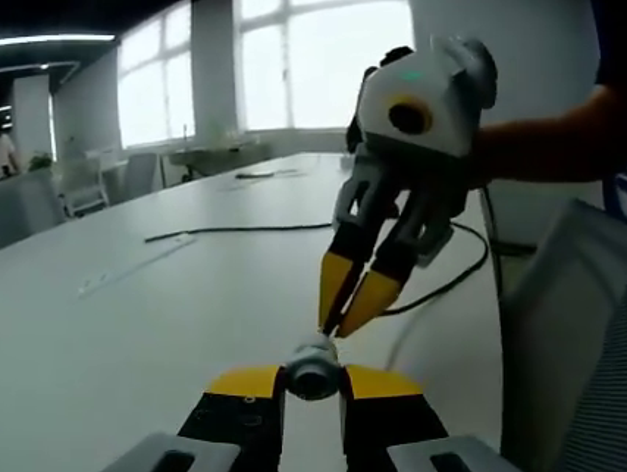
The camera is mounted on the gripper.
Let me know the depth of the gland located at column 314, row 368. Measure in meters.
I'd estimate 0.113m.
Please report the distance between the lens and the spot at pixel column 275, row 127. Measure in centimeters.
Somewhere near 288.6cm.
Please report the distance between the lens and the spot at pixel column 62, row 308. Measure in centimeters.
It's about 36.3cm away.
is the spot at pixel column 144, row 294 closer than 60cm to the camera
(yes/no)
Yes.
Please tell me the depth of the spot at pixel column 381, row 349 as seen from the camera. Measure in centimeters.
The depth is 30.6cm.
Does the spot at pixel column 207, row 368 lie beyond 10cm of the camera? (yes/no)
Yes.
